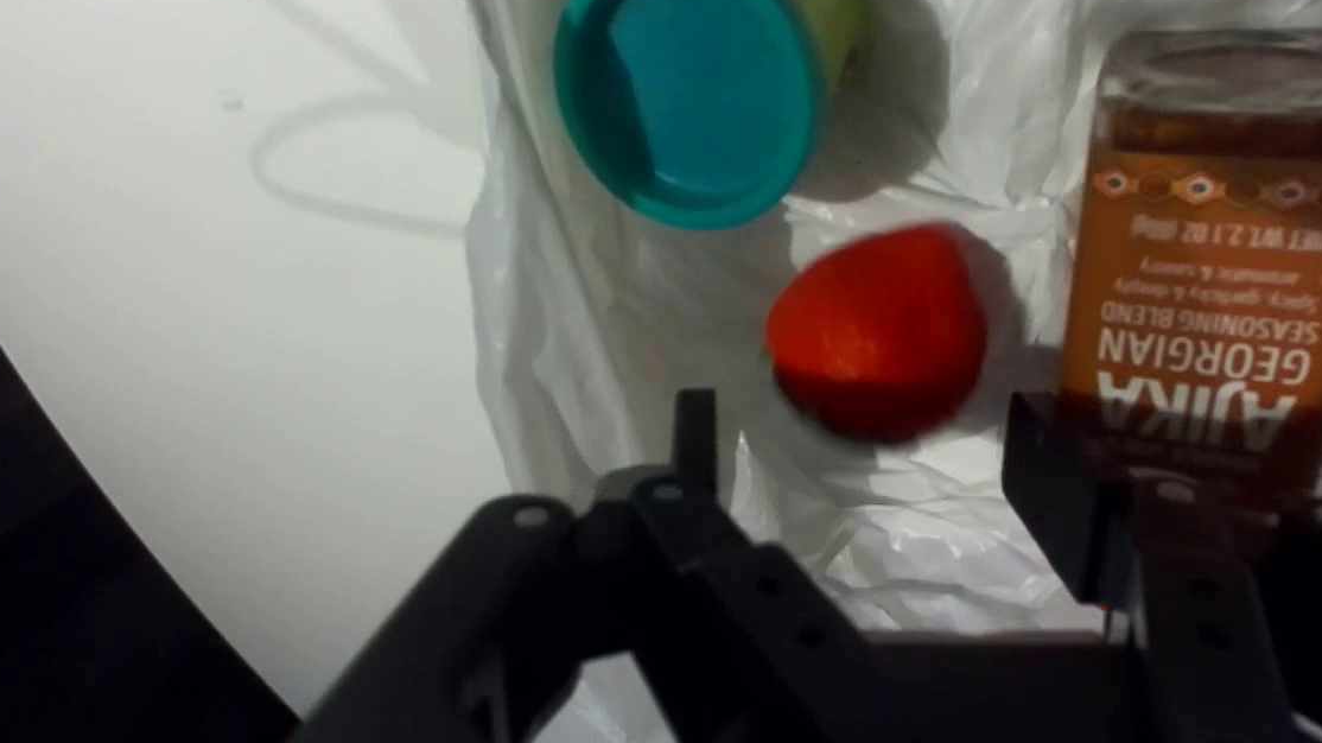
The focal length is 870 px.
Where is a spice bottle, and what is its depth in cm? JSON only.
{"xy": [1220, 279], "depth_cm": 13.2}
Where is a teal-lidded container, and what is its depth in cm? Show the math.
Location: (692, 86)
Opposite edges: (553, 81), (838, 81)
Apparent span = 838 - 553 = 285 px
True span ~ 5.0 cm
Depth = focal length * true span / apparent span = 870 * 5.0 / 285 = 15.3 cm
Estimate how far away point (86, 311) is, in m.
0.437
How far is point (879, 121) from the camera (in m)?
0.191
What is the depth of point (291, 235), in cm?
32.5
